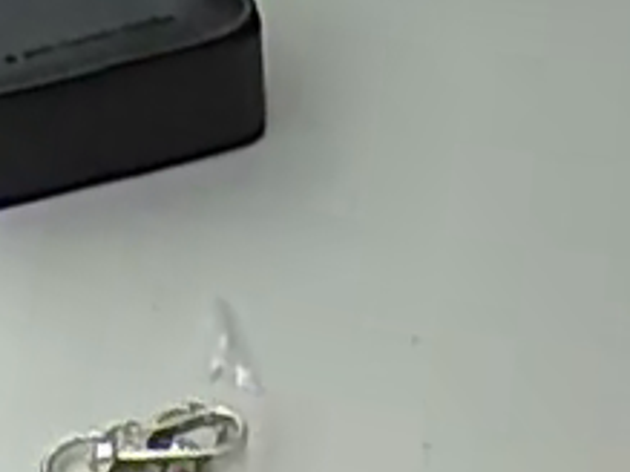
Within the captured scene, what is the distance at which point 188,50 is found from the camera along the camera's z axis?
0.363 m

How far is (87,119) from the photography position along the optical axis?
1.204 ft

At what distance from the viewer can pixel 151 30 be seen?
36.4cm

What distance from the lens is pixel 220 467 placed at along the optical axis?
32.1cm

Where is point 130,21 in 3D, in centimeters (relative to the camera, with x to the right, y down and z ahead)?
(-4.0, -4.7, 36.5)

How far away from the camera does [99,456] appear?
1.047 ft

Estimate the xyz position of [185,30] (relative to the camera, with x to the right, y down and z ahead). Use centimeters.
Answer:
(-2.8, -4.5, 36.4)

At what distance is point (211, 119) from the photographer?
37.8cm

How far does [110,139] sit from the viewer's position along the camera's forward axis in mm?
373

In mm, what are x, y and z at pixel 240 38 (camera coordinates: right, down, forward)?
(-16, -43, 368)

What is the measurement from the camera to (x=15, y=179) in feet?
1.220
